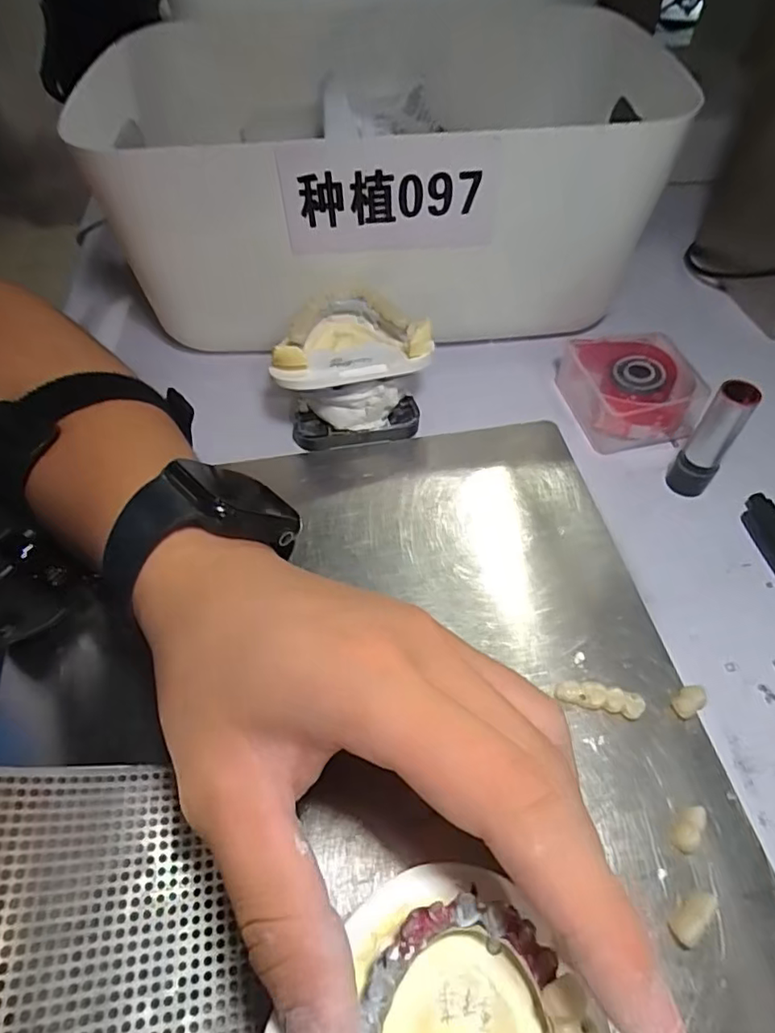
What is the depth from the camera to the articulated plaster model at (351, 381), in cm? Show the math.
Edge pixels: (270, 359), (431, 359)
Actual size across the view ≈ 8.5 cm
Size in pixels = 431 − 270 = 161 px
Focal length ≈ 570 px
Distance = focal length × actual size ÷ size in pixels = 570 × 8.5 ÷ 161 = 30.1 cm
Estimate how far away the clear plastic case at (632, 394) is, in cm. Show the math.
Edge pixels: (559, 390), (710, 390)
Actual size across the view ≈ 8.1 cm
Size in pixels = 710 − 559 = 151 px
Distance = focal length × actual size ÷ size in pixels = 570 × 8.1 ÷ 151 = 30.6 cm
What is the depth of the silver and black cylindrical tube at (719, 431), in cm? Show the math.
Edge pixels: (747, 381), (676, 494)
Actual size across the view ≈ 6.1 cm
Size in pixels = √((747 − 676)² + (494 − 381)²) = 133 px
Distance = focal length × actual size ÷ size in pixels = 570 × 6.1 ÷ 133 = 26.1 cm
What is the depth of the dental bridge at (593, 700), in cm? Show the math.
Edge pixels: (554, 687), (645, 710)
Actual size across the view ≈ 3.6 cm
Size in pixels = √((645 − 554)² + (710 − 687)²) = 94 px
Distance = focal length × actual size ÷ size in pixels = 570 × 3.6 ÷ 94 = 21.8 cm
